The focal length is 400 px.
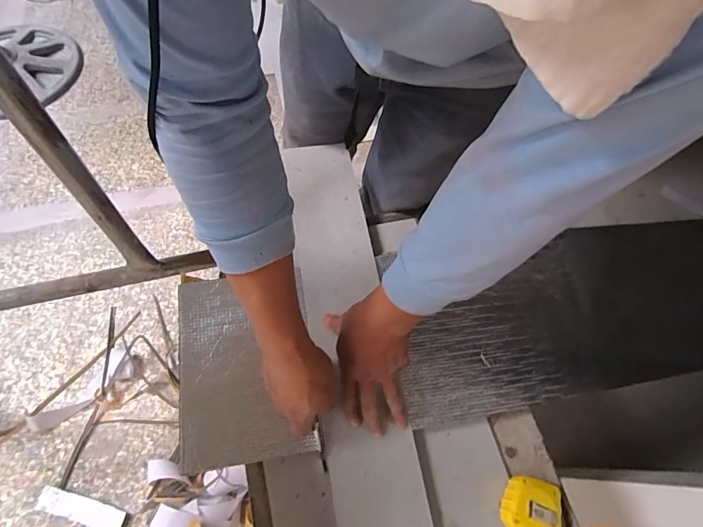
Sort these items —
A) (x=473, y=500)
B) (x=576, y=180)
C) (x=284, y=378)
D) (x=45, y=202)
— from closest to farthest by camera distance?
(x=576, y=180) < (x=284, y=378) < (x=473, y=500) < (x=45, y=202)

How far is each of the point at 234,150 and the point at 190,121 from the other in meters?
0.040

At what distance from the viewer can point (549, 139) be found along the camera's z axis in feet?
0.794

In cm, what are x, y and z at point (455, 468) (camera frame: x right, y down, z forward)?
(13.4, 26.8, 54.4)

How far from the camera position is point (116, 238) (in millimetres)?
509

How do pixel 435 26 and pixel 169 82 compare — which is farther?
pixel 435 26

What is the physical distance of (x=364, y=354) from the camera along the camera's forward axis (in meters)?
0.486

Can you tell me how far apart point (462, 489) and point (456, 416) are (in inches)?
3.48

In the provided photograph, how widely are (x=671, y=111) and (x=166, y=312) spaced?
1.109 metres

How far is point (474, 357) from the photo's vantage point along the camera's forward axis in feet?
1.923

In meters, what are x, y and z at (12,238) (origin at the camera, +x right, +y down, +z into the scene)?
(-1.004, -0.076, 1.108)

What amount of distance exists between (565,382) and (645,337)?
0.187m

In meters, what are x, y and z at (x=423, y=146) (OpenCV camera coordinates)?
(0.095, -0.158, 0.550)

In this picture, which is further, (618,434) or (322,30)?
(618,434)

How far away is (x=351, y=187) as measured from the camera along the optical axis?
0.668 meters

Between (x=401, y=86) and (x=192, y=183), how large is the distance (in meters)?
0.303

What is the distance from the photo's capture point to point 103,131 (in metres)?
1.291

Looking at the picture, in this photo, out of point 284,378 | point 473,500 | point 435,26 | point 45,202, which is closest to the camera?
point 435,26

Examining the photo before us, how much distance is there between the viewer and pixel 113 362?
0.981 metres

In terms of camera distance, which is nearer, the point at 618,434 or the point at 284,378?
the point at 284,378

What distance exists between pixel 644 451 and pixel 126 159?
1.620 metres

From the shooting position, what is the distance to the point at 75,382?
3.158ft

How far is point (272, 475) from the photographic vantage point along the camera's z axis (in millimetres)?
509
